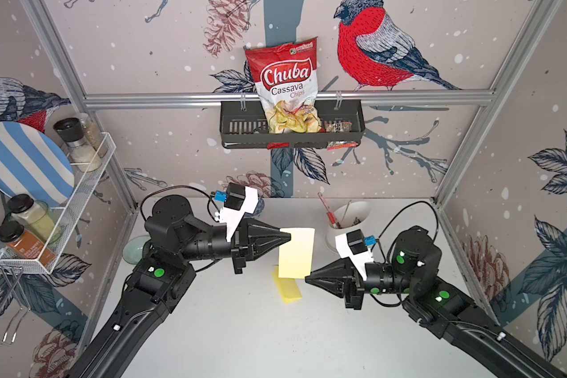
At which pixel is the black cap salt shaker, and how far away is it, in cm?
(86, 160), 84.7 cm
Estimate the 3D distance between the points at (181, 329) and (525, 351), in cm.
78.2
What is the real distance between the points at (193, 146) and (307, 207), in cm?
47.3
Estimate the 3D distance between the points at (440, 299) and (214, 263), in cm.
39.2
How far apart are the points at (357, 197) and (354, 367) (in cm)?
67.1
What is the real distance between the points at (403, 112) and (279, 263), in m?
0.734
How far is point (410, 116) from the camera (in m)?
1.045
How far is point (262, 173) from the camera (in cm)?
121.0
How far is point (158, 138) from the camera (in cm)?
108.5
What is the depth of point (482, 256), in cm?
104.7
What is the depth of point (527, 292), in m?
0.865
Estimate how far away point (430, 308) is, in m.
0.525
